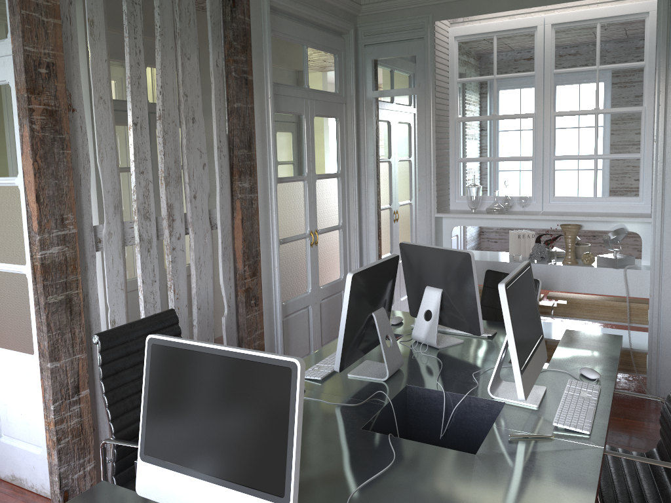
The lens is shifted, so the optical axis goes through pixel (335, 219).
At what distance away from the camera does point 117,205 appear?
2.68 metres

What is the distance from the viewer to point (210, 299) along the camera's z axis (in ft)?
10.7

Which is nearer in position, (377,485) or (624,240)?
(377,485)

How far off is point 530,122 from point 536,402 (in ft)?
9.20

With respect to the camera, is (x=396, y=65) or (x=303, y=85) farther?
(x=396, y=65)

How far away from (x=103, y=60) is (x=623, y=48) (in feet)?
11.3

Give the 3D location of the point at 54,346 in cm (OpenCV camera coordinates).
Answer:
(-114, 52, 236)

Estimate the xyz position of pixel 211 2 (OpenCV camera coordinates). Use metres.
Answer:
(-0.68, -1.20, 3.21)

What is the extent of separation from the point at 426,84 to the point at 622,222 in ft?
5.64

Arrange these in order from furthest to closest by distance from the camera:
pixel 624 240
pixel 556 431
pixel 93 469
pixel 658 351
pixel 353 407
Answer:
pixel 624 240, pixel 658 351, pixel 93 469, pixel 353 407, pixel 556 431

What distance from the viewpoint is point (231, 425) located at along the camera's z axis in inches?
54.6

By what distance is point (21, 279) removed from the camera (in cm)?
286

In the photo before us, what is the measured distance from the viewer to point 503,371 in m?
2.49

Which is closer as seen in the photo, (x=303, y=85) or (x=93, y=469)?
(x=93, y=469)

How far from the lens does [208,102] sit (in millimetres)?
5290

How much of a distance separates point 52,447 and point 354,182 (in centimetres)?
291

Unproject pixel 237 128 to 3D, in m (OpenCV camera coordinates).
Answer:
(-0.57, -0.52, 3.36)

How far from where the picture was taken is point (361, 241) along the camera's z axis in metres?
4.84

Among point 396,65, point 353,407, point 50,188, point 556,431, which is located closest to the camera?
point 556,431

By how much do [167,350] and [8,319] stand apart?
190 cm

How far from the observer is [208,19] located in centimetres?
320

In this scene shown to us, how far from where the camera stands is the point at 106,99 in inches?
103

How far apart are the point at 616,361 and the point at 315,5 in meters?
2.97
